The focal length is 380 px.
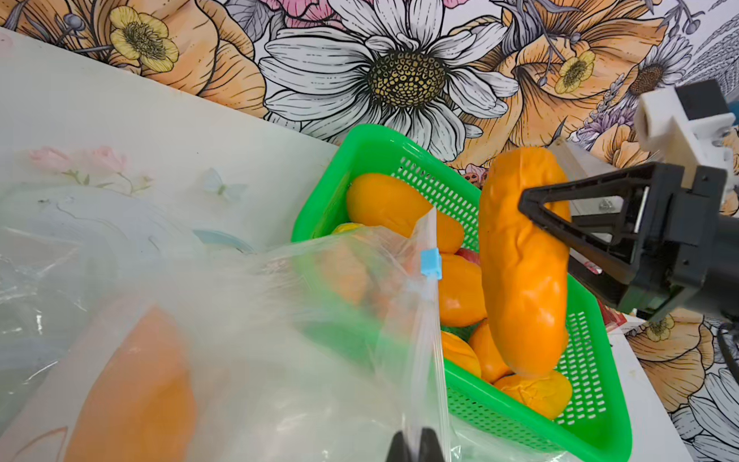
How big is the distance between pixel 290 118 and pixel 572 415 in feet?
1.536

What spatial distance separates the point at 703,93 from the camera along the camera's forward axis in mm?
225

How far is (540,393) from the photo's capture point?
35.2 centimetres

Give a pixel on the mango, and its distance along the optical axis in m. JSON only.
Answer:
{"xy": [525, 286], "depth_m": 0.238}

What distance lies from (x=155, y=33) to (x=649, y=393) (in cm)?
84.2

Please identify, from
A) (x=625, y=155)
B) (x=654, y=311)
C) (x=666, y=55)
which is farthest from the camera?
(x=625, y=155)

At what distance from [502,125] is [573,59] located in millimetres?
127

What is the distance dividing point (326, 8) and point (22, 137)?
28.8cm

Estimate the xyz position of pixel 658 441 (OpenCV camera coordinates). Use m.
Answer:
(0.441, 0.300, 0.521)

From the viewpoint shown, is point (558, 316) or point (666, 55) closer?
point (558, 316)

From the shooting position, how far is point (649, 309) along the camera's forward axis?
21.5 cm

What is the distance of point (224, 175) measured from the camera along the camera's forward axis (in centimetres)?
42.1

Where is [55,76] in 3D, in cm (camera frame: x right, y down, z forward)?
(-28.4, -13.3, 39.5)

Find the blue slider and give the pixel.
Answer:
[431,264]

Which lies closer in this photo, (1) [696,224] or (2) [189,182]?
(1) [696,224]

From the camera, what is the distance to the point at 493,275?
25.4cm

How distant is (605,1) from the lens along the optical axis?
45.6 centimetres

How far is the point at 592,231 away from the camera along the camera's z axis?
9.56 inches

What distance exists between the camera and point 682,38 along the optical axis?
513 millimetres
